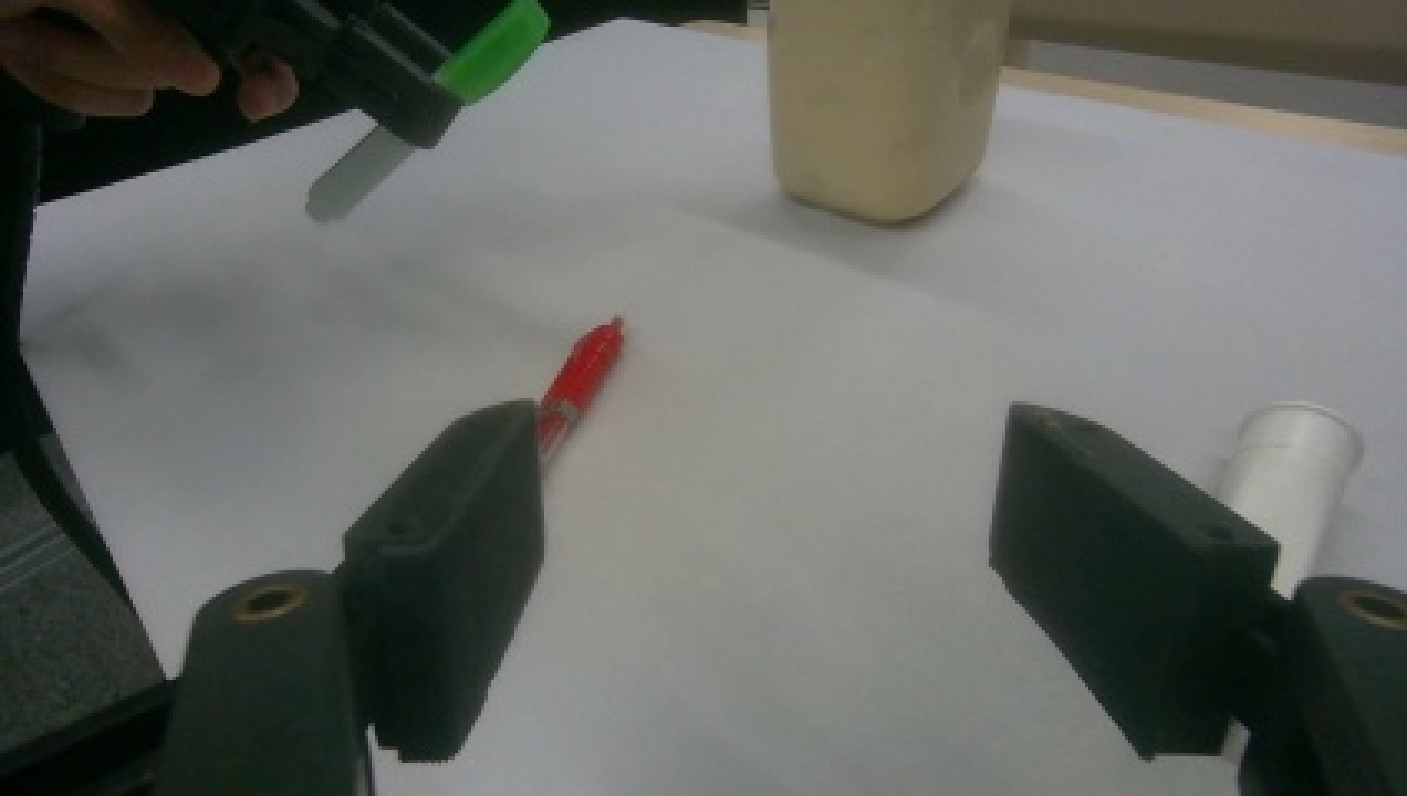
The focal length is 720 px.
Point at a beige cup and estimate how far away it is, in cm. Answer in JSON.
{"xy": [881, 64], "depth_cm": 28.1}
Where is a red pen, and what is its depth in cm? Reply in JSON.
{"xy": [592, 356], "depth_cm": 25.6}
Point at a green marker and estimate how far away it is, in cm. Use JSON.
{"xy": [476, 71], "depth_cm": 25.1}
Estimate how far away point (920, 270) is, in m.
0.298
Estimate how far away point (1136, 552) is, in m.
0.075
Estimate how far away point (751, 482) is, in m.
0.217
